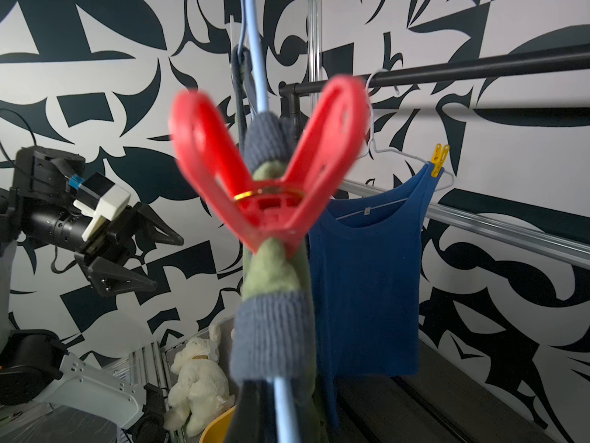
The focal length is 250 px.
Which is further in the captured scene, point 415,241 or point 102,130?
point 102,130

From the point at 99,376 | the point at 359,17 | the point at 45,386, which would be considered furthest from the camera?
the point at 359,17

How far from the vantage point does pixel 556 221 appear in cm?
49.9

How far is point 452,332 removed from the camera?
2.405ft

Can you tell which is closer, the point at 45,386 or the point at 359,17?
the point at 45,386

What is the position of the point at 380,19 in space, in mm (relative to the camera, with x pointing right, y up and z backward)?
(210, 469, -638)

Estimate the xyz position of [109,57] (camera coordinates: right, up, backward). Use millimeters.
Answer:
(-425, 349, -539)

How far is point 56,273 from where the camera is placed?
0.61 m

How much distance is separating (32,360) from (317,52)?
3.260 feet

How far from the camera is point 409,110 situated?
0.65 metres

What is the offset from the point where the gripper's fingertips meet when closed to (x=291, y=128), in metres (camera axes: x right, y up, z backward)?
(0.004, 0.089, -0.013)

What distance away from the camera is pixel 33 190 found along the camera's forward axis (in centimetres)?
31.3

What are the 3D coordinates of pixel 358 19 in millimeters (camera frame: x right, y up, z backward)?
(168, 507, -685)

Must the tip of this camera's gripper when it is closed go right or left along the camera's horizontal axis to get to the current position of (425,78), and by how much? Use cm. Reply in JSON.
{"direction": "right", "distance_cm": 16.9}

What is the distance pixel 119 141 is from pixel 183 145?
0.70m

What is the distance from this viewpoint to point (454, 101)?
566 millimetres

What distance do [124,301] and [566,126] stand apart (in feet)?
3.60

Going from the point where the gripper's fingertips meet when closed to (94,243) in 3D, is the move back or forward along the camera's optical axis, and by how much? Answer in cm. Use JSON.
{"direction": "forward", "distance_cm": 22.3}

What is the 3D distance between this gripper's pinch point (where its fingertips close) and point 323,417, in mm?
23

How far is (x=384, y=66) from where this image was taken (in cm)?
66.6

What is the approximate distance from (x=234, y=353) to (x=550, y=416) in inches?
33.70

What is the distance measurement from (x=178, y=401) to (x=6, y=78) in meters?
0.74

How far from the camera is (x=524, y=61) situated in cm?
24.9

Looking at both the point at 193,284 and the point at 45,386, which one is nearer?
the point at 45,386

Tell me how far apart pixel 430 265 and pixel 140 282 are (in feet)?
2.37

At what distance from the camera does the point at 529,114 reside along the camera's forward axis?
480 millimetres

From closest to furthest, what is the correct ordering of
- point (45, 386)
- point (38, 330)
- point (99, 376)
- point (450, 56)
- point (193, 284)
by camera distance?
point (45, 386), point (38, 330), point (99, 376), point (450, 56), point (193, 284)
